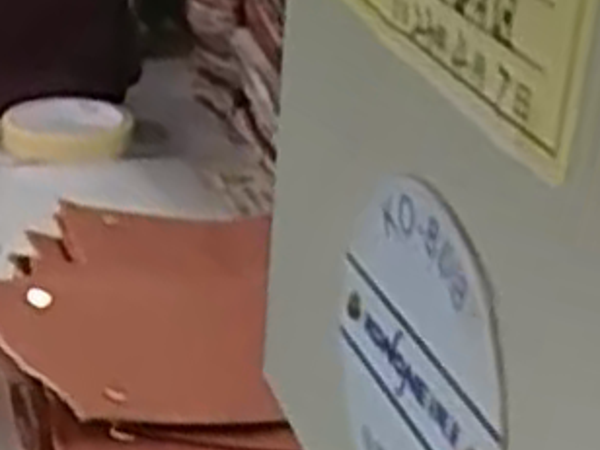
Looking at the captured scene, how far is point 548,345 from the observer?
15.7 cm

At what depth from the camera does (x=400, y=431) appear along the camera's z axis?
0.18 metres

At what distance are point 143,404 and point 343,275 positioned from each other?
1.008 ft

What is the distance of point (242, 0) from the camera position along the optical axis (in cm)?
82.8

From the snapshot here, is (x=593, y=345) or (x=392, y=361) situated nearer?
(x=593, y=345)

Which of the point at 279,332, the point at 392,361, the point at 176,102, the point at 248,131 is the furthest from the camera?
the point at 176,102

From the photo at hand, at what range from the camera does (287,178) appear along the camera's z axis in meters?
0.21

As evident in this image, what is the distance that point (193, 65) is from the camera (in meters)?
0.95

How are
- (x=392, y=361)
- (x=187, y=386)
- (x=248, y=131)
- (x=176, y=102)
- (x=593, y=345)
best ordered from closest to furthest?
(x=593, y=345) < (x=392, y=361) < (x=187, y=386) < (x=248, y=131) < (x=176, y=102)

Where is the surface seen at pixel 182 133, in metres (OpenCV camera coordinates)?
(-0.085, -0.066, 0.969)

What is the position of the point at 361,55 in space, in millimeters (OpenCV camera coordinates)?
(8, -23, 185)

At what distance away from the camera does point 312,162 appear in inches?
7.88

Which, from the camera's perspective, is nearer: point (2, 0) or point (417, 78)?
point (417, 78)

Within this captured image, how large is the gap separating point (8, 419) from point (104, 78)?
36.5 centimetres

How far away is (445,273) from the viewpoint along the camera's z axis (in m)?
0.16

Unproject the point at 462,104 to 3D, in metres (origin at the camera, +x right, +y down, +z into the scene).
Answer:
(0.019, -0.014, 0.156)

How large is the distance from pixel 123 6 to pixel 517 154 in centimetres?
83.2

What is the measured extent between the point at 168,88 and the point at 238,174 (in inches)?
6.18

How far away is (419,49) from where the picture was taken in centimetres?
16.5

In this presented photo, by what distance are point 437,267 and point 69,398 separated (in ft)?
1.13

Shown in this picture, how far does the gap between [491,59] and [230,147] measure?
0.75 meters

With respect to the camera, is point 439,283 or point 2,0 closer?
point 439,283

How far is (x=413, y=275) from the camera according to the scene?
16.9cm
